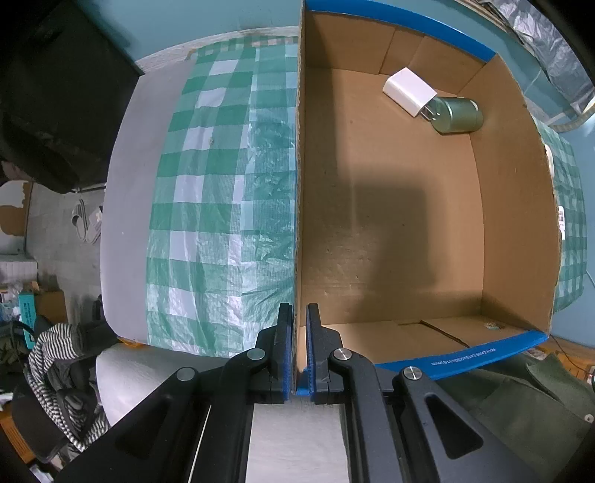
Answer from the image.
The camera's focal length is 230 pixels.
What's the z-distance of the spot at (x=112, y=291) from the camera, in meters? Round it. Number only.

0.21

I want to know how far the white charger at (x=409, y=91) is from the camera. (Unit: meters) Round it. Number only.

0.18

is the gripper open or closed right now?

nearly closed, with a small gap

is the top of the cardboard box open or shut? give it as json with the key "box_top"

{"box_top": "open"}

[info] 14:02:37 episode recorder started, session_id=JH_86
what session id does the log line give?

the session id is JH_86.

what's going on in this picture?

a black two-finger gripper is at the near edge of a cardboard box holding a white block-shaped item and a green cylinder, on a table with a green and white checked cover.

